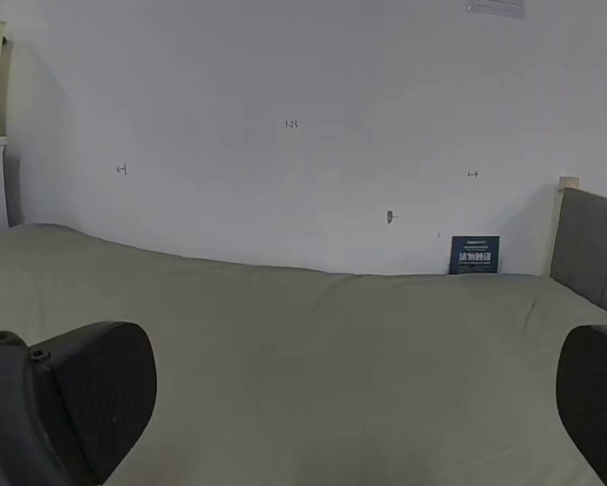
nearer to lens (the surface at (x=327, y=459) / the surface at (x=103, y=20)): surface at (x=327, y=459)
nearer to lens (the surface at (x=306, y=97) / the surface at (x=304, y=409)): surface at (x=304, y=409)
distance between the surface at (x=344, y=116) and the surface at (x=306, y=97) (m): 0.13
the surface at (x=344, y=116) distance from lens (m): 1.08
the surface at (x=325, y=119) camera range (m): 1.09
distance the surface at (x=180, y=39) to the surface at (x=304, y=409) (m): 1.14
